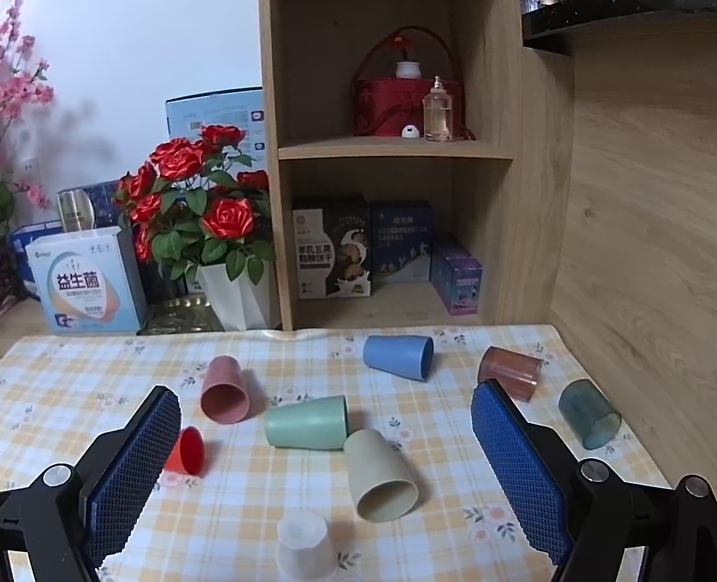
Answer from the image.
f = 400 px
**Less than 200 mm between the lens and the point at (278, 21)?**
no

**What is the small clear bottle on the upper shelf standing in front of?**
A red bag with a handle

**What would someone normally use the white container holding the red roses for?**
It is normally used for holding flowers or a plant.

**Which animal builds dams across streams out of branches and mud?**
The beaver

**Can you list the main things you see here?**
I can see several colored cups, a checked tablecloth, red roses in a white pot, boxes, a wooden shelf and a red bag.

